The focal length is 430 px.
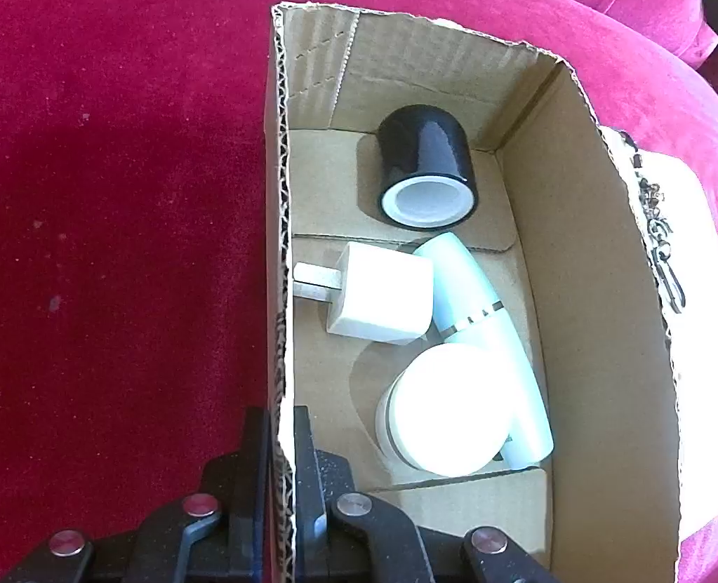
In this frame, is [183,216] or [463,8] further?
[463,8]

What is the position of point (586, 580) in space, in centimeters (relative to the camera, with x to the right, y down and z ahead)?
(9.9, 11.1, 12.7)

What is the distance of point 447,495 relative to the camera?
14.2 centimetres

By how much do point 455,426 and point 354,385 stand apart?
0.140ft

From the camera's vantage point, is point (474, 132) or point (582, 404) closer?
point (582, 404)

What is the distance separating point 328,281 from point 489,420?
6.6 cm

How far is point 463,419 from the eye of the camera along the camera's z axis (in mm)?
117

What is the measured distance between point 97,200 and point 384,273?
117 mm

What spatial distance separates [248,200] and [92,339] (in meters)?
0.080

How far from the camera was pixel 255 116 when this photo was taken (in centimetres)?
18.0

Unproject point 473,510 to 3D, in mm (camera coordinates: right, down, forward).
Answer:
(46, 80, 142)

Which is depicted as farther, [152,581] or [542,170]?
[542,170]

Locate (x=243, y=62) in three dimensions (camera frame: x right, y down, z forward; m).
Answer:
(-0.054, -0.119, 0.193)

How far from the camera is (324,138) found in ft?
0.580

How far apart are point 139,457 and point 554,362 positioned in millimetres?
162

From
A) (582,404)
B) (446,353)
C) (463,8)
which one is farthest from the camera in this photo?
(463,8)

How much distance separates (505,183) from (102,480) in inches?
8.29

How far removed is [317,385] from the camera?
5.63 inches

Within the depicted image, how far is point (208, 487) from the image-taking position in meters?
0.078

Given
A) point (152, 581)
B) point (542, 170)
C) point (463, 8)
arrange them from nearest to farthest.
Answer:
point (152, 581) < point (542, 170) < point (463, 8)

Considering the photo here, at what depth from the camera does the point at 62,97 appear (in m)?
0.162

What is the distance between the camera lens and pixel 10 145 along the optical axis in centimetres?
14.6

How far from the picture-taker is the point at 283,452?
83 mm
